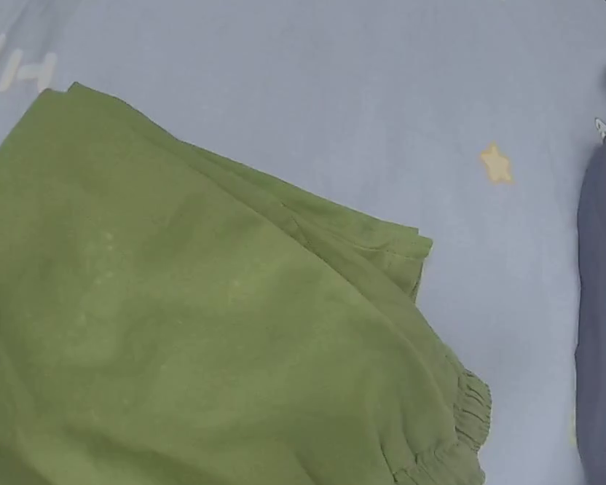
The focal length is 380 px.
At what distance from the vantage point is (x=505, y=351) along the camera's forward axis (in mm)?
245

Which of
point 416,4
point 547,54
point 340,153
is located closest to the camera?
point 340,153

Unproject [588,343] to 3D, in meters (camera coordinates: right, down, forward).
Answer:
(0.250, 0.082, 0.261)

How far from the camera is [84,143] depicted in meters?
0.182

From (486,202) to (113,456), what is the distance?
0.954 feet

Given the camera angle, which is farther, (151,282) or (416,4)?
(416,4)

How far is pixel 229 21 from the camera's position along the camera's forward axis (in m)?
0.244

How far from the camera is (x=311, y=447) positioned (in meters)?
0.164

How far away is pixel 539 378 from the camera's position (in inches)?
9.77

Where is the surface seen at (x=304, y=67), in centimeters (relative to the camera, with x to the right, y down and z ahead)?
(-0.3, -11.7, 25.2)

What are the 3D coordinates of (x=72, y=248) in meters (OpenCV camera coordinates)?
(-0.104, -0.001, 0.165)

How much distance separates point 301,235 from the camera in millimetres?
192

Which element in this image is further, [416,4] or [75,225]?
[416,4]

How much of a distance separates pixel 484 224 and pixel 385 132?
0.334 ft

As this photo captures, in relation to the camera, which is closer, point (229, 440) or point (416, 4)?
point (229, 440)

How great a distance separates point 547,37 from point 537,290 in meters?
0.326

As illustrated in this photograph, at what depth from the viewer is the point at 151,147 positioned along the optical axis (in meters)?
0.188

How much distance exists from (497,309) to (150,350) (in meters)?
0.230

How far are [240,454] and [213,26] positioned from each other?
9.87 inches

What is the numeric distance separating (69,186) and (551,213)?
0.354 meters

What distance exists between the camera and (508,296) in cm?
25.8

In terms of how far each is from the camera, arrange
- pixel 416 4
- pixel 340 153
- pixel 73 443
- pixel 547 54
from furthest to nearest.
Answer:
pixel 547 54 > pixel 416 4 > pixel 340 153 > pixel 73 443

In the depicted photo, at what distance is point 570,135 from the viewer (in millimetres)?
338
